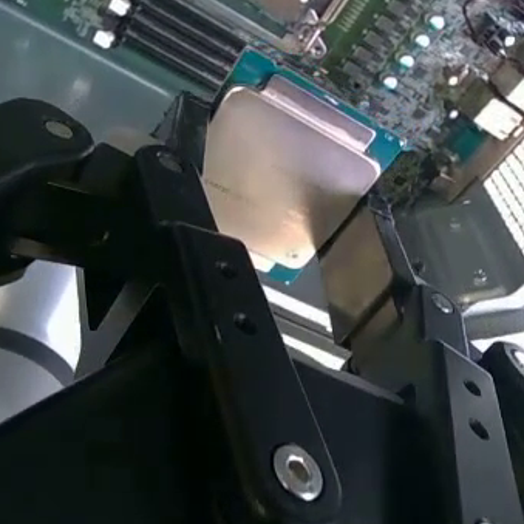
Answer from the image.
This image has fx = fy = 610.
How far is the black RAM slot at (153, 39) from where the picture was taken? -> Roughly 34.2 centimetres.
